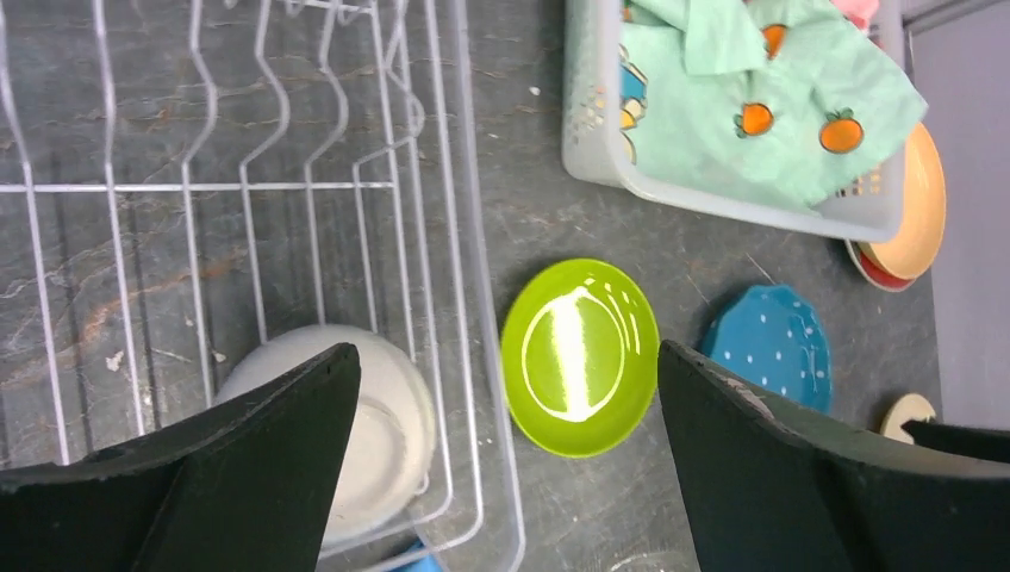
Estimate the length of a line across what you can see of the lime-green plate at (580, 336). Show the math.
True span ≈ 15.1 cm
Opposite edges: (580, 259), (580, 457)
Span in pixels = 457 - 259 = 198 px
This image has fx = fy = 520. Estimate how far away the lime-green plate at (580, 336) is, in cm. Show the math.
Depth = focal length · true span / span in pixels = 520 · 15.1 / 198 = 39.7 cm
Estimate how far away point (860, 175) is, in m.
0.478
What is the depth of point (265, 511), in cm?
9.2
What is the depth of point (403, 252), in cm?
34.5
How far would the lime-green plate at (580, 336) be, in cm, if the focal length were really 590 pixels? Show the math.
Depth = focal length · true span / span in pixels = 590 · 15.1 / 198 = 45.0 cm
